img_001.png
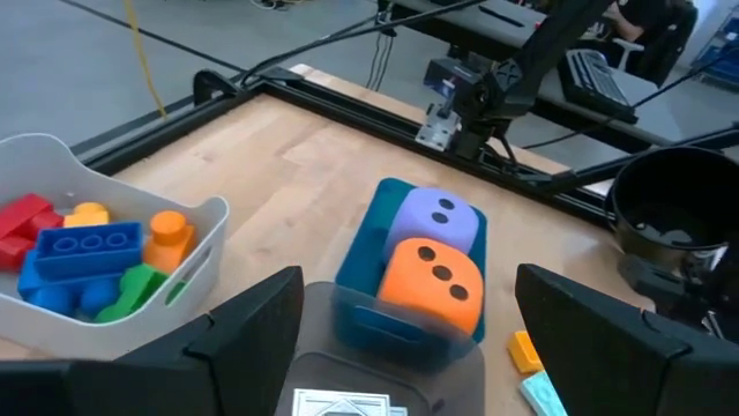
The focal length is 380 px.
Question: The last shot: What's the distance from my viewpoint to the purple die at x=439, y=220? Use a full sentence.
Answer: From the lens, the purple die at x=439, y=220 is about 14.3 inches away.

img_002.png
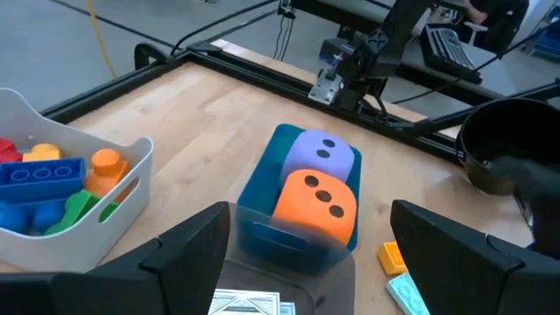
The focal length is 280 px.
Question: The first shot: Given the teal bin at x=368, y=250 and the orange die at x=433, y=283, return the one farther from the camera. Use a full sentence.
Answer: Of the teal bin at x=368, y=250 and the orange die at x=433, y=283, the more distant from the viewpoint is the teal bin.

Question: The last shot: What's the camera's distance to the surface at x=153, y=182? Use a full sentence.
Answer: Looking through the camera, the surface at x=153, y=182 is about 14.2 inches away.

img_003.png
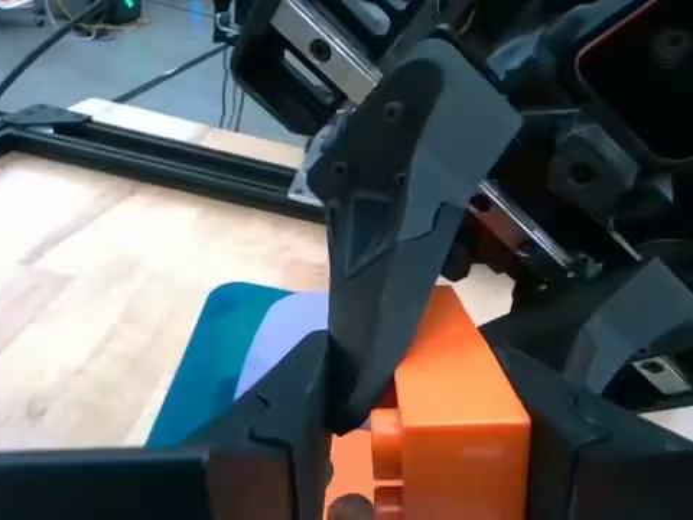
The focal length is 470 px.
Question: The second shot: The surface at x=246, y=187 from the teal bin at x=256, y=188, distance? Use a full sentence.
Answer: Measured point to point, the surface at x=246, y=187 and the teal bin at x=256, y=188 are 0.7 inches apart.

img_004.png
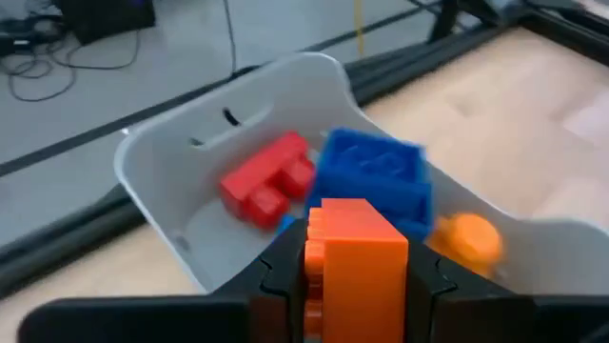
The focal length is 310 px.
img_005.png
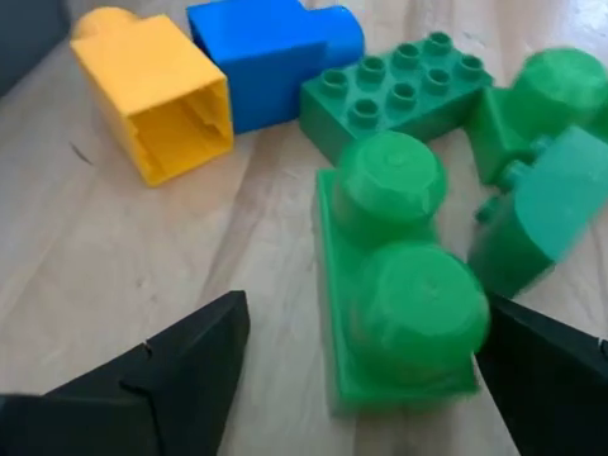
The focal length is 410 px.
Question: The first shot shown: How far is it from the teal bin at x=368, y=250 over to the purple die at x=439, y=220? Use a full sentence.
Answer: The segment joining the teal bin at x=368, y=250 and the purple die at x=439, y=220 has a length of 2.9 inches.

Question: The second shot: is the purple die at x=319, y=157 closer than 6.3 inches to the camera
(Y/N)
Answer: N

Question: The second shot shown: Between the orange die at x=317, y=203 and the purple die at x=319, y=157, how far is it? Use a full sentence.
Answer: The estimated distance from the orange die at x=317, y=203 to the purple die at x=319, y=157 is 2.9 inches.

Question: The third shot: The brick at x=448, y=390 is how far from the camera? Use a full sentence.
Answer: Measured from the camera, the brick at x=448, y=390 is 3.0 inches away.

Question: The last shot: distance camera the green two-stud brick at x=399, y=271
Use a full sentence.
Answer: The scene depth at the green two-stud brick at x=399, y=271 is 3.1 inches.

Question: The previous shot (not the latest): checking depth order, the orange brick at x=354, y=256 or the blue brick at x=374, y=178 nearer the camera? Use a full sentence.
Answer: For the orange brick at x=354, y=256 versus the blue brick at x=374, y=178, closer to the camera is the orange brick.

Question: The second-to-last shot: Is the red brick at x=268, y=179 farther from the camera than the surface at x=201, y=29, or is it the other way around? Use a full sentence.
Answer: In terms of distance to the camera, between the red brick at x=268, y=179 and the surface at x=201, y=29 the larger belongs to the surface at x=201, y=29.

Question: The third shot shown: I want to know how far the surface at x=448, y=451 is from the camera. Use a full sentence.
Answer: The estimated depth of the surface at x=448, y=451 from the camera is 2.7 inches.

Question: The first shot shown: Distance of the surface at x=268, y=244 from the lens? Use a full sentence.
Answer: The camera is separated from the surface at x=268, y=244 by 15.6 inches.

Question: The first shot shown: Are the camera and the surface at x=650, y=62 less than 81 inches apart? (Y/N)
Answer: N

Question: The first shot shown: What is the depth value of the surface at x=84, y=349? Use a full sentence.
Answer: The z-distance from the camera to the surface at x=84, y=349 is 9.3 inches.

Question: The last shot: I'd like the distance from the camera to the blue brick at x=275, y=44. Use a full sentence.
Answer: From where the picture was taken, the blue brick at x=275, y=44 is about 4.9 inches away.

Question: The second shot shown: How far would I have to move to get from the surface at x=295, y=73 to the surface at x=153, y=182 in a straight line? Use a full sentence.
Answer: The distance of the surface at x=295, y=73 from the surface at x=153, y=182 is about 18.2 inches.

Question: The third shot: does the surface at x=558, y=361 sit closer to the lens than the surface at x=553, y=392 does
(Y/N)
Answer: N

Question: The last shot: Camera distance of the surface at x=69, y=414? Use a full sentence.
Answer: Seen from the camera, the surface at x=69, y=414 lies at a depth of 1.7 inches.

